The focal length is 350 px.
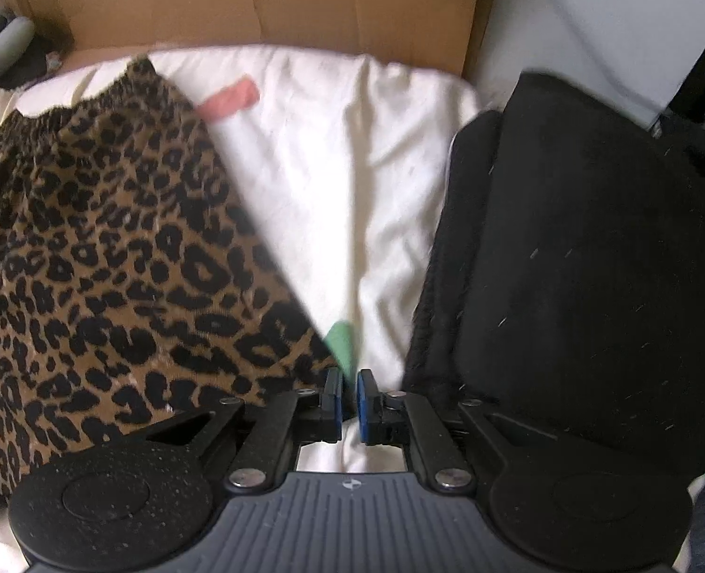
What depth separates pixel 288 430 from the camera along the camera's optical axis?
74 millimetres

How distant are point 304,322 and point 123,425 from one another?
4.81 inches

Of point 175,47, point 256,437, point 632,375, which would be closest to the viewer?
point 256,437

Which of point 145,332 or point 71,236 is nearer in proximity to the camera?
point 145,332

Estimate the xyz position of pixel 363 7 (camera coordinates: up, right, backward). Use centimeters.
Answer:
(25.2, 0.9, -24.2)

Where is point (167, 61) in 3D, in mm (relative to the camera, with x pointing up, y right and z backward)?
(264, -216, -305)

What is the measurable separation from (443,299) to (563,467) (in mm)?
132

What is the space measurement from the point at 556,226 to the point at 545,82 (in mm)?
161

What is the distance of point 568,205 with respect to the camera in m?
0.177

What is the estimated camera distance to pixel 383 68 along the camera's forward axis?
268 millimetres

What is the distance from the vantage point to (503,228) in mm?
183

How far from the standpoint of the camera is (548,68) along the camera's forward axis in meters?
0.235

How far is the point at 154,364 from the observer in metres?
0.166

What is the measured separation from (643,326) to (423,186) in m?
0.165

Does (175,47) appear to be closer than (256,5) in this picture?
No

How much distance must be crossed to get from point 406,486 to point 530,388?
0.396ft

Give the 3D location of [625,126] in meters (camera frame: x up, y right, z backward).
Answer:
(0.136, 0.229, -0.204)

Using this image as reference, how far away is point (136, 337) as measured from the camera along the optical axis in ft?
0.562

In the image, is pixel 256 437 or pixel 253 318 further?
pixel 253 318

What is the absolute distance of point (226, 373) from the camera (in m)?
0.170

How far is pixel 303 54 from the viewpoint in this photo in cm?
28.7

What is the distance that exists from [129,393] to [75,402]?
0.043 m

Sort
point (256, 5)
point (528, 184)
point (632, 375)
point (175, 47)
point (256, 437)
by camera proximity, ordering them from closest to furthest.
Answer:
point (256, 437), point (632, 375), point (528, 184), point (256, 5), point (175, 47)
